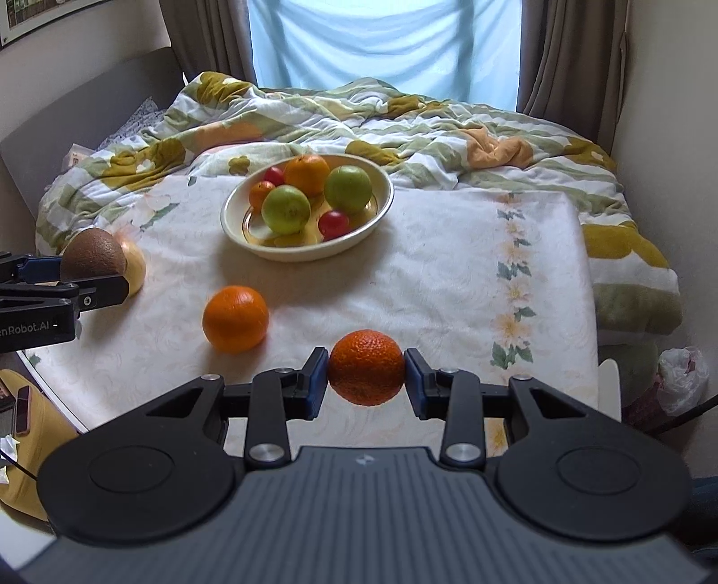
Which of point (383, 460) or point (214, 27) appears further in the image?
point (214, 27)

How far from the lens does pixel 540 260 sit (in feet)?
1.02

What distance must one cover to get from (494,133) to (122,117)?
1525 millimetres

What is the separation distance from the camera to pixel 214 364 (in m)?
0.25

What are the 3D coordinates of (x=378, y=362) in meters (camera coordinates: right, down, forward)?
(0.005, 0.032, 0.121)

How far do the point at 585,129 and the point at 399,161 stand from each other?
3.121 ft

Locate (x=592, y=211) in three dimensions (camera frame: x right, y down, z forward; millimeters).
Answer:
(540, -151, 644)

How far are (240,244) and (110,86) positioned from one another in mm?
1450

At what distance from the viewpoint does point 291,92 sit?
1286mm

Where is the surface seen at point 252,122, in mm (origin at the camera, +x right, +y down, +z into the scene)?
(-342, -473, 916)

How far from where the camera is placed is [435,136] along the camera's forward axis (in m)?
0.88

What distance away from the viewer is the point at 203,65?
128.7 cm

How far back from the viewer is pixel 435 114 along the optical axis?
0.99 m

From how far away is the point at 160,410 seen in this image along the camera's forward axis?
0.233 ft

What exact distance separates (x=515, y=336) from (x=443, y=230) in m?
0.14

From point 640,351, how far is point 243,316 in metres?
0.60

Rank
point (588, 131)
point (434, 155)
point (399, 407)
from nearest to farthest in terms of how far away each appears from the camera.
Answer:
point (399, 407) → point (434, 155) → point (588, 131)

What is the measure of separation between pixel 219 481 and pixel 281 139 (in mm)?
1026

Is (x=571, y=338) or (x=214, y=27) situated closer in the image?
(x=571, y=338)

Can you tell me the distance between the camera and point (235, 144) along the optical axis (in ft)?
2.94

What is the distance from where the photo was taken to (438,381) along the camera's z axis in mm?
102

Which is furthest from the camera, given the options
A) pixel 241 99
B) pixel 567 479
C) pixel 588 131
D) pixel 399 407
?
pixel 588 131

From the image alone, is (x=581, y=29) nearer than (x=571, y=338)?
No
